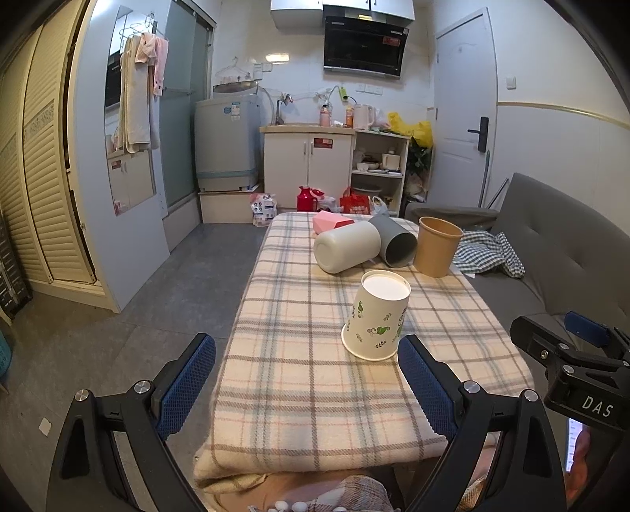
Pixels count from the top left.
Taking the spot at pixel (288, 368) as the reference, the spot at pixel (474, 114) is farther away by 88 centimetres.
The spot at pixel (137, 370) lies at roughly 71 centimetres from the camera.
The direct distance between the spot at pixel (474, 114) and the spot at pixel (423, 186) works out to 98 centimetres.
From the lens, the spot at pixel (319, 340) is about 27 centimetres away.
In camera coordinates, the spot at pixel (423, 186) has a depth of 206 centimetres.
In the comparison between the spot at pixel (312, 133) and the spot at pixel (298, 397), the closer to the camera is the spot at pixel (298, 397).
